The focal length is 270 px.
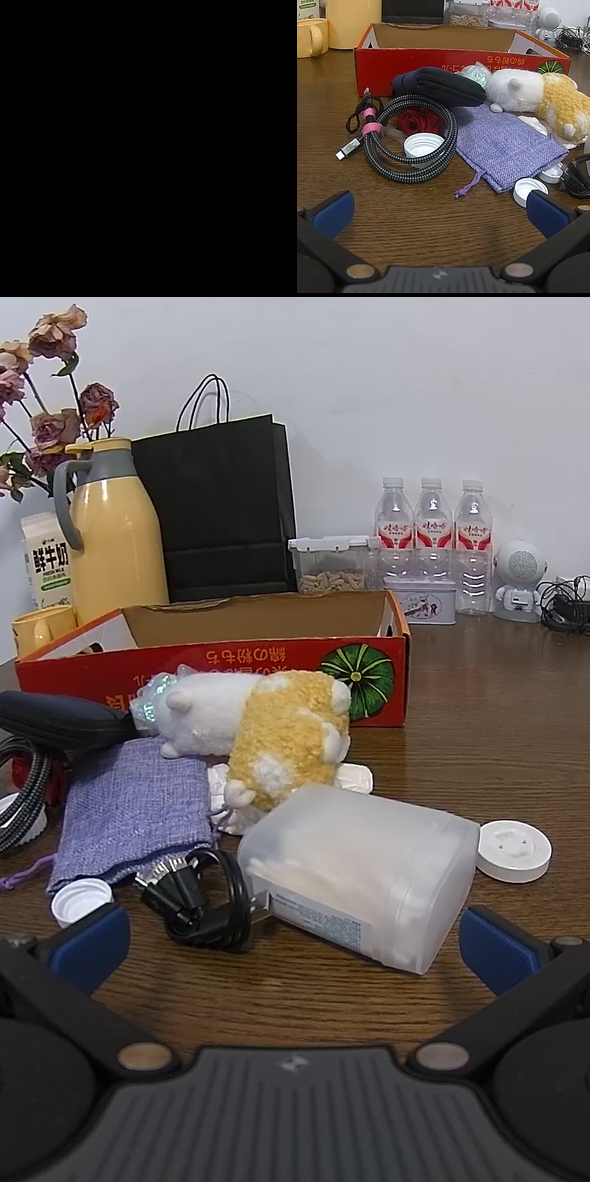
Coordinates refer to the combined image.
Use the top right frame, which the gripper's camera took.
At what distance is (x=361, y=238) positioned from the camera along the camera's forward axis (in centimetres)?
18.1

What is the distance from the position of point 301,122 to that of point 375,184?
0.487 ft

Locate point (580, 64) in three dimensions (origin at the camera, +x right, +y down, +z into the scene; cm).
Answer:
(37.2, -21.6, 64.2)

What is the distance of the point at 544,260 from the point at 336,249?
5.8 cm

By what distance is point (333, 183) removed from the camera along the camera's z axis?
22.3cm

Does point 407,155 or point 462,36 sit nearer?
point 407,155

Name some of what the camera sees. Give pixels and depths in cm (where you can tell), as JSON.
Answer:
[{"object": "coiled braided cable", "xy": [393, 175]}, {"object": "red box", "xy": [461, 65], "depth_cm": 35.9}]

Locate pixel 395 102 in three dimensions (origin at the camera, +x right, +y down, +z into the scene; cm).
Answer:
(-4.8, -4.3, 26.6)

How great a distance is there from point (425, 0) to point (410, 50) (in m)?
0.416

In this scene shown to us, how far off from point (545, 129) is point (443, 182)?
138mm

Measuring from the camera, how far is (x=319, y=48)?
491mm

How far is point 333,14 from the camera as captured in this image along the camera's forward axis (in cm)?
52.8

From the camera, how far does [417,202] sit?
21.6cm

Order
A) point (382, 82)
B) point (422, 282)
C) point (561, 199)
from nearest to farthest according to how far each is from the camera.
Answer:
point (422, 282)
point (561, 199)
point (382, 82)

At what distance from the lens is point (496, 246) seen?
18.5 centimetres

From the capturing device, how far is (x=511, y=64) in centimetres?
36.8

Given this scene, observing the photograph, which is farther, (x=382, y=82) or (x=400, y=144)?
(x=382, y=82)

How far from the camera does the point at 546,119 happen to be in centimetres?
29.8
